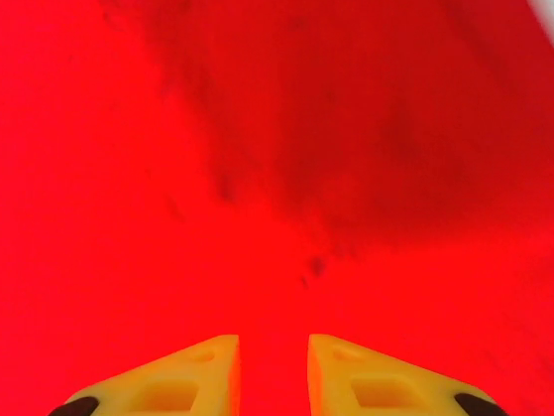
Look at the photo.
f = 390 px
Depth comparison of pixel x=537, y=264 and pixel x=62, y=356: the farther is pixel x=62, y=356.
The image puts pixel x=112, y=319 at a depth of 15 cm.
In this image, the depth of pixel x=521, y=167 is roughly 10 cm.
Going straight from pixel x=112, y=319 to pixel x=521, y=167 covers 15 cm.
